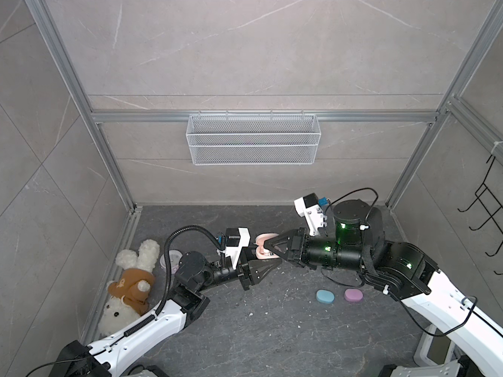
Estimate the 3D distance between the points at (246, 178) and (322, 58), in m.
0.509
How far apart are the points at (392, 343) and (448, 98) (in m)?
0.806
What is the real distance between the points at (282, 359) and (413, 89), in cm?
95.4
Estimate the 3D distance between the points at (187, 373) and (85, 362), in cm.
40.9
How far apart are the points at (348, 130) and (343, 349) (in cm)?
75.1
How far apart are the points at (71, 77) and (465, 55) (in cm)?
118.2
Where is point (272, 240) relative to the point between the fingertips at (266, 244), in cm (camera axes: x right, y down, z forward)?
1.1, -0.9, -1.7
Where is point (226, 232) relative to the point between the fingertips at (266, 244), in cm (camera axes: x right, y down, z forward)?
-8.4, -2.6, -0.5
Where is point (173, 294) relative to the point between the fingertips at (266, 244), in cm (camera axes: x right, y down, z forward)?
-20.2, 11.0, 1.6
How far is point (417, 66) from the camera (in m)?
0.834
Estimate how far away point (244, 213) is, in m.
1.201
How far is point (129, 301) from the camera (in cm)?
84.3
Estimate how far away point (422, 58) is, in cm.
81.3
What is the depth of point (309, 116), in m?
0.922
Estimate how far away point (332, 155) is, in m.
1.070
